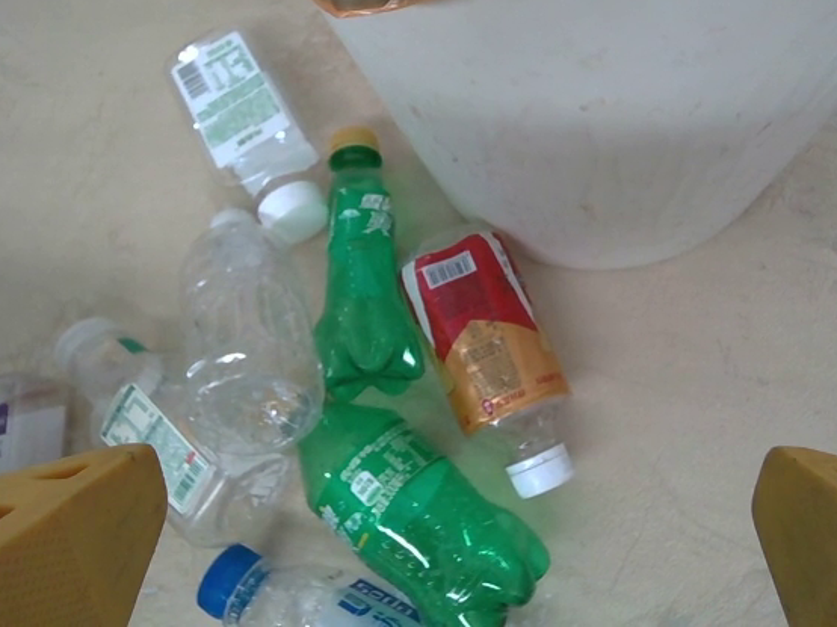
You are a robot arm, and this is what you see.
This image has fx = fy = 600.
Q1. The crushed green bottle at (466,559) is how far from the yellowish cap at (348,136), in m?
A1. ~0.238 metres.

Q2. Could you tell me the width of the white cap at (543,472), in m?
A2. ~0.016 metres.

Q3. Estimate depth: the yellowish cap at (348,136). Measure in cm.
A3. ~35.8 centimetres.

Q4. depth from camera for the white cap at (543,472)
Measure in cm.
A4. ~27.6 centimetres.

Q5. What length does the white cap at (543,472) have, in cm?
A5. ~2.9 centimetres.

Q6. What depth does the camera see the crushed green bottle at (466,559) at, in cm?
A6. ~25.6 centimetres.

